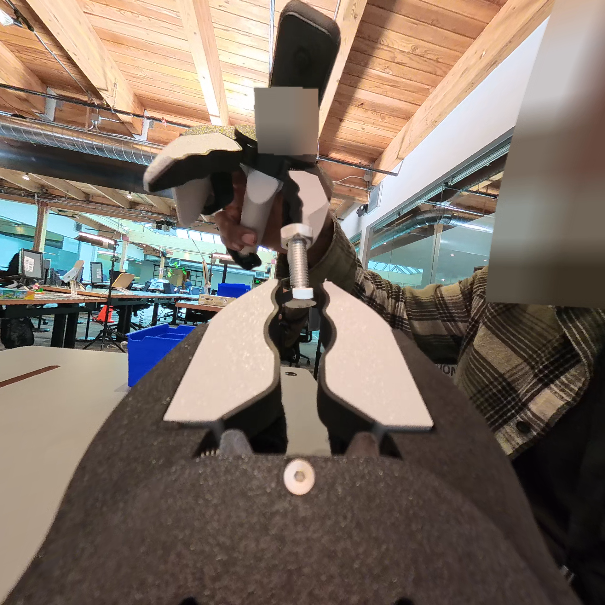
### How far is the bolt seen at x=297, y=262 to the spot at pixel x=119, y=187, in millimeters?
roughly 5250 millimeters

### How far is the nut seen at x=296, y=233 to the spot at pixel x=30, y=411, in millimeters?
roughly 483 millimeters

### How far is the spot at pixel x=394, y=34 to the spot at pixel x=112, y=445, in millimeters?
roughly 3377 millimeters

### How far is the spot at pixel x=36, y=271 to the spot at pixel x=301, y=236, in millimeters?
roughly 3861 millimeters

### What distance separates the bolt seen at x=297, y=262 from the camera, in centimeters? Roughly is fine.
roughly 13 centimeters

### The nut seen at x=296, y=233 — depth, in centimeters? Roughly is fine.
roughly 13 centimeters

